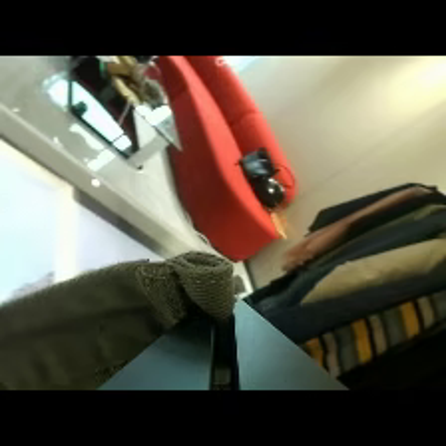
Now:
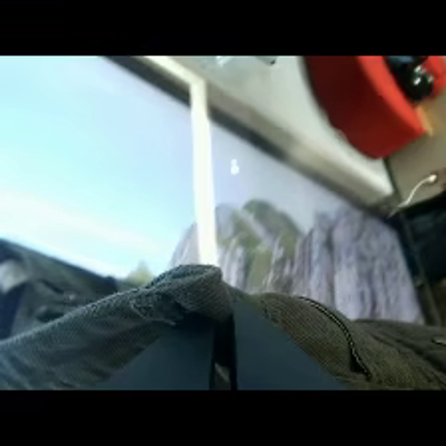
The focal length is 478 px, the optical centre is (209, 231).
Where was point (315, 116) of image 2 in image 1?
[178, 221]
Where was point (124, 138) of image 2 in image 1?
out of view
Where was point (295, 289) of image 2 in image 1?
hidden
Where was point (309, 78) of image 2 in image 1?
[173, 188]
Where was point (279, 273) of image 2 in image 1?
hidden
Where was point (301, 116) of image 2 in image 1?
[165, 220]
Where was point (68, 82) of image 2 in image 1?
out of view
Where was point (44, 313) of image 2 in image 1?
out of view
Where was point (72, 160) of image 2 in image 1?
out of view
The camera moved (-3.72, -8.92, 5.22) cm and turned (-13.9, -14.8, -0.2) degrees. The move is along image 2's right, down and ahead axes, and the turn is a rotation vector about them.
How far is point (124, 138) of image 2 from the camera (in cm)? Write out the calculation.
Match in image 1: out of view, so can't triangulate
Depth by eye ≈ 59.4 cm
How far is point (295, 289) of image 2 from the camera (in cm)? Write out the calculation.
Match in image 1: hidden, so can't triangulate
Depth by eye ≈ 69.6 cm
